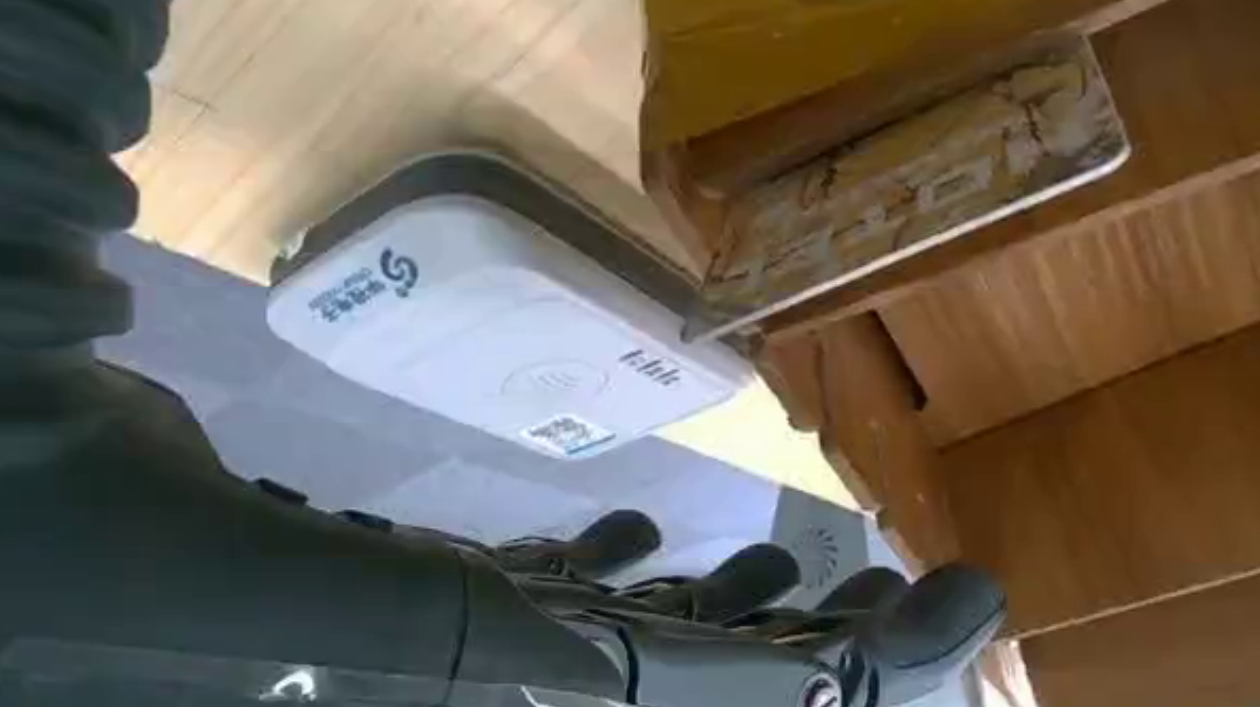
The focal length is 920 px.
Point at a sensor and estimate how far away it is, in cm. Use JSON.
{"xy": [498, 323], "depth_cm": 24.4}
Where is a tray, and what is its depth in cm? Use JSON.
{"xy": [1212, 485], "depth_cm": 19.4}
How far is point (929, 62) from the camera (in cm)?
12.6
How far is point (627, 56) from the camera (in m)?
0.207
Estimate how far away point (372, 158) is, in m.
0.228
